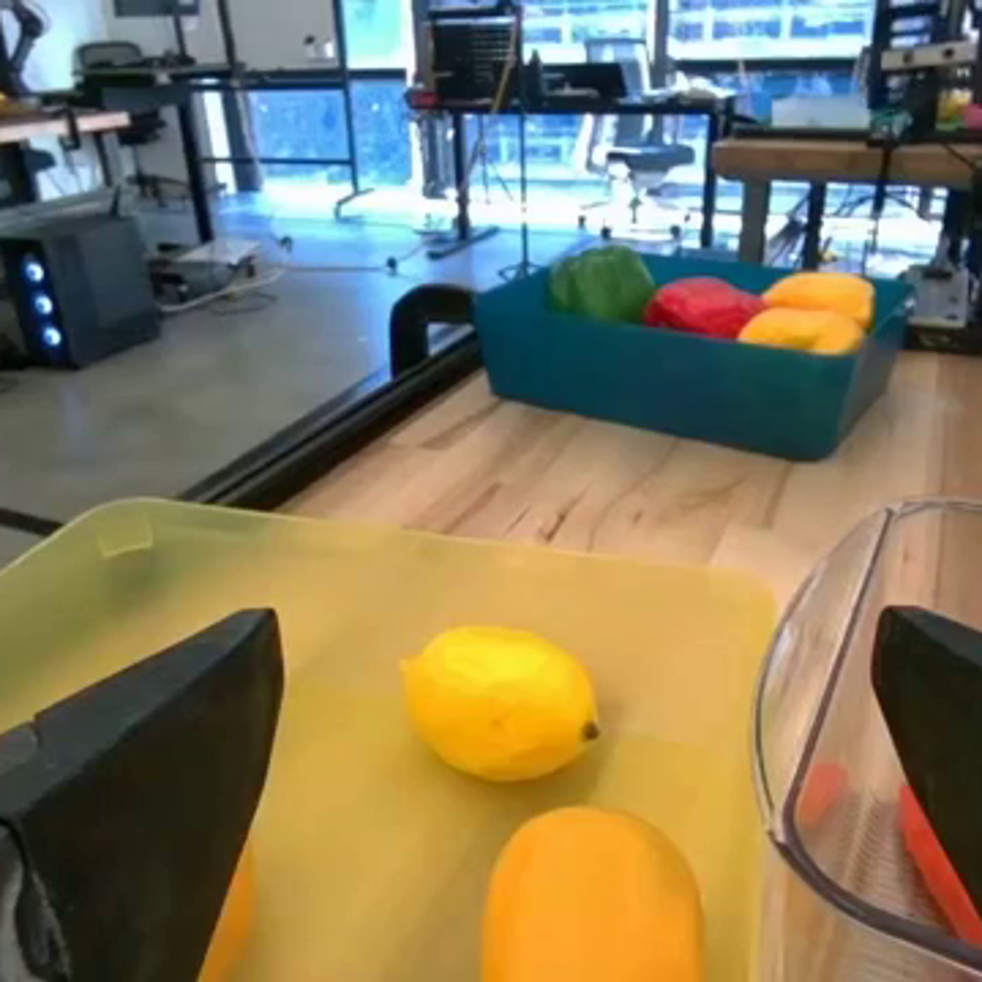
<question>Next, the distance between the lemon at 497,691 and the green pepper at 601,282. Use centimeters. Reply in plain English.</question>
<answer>The direct distance between the lemon at 497,691 and the green pepper at 601,282 works out to 39.9 cm.</answer>
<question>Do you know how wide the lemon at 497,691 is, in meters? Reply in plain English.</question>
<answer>The lemon at 497,691 is approximately 0.060 m in width.</answer>
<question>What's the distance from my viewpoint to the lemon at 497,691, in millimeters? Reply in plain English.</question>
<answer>The lemon at 497,691 sits 275 mm from the camera.</answer>
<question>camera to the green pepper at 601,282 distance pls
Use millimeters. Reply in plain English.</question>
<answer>The z-distance from the camera to the green pepper at 601,282 is 607 mm.</answer>
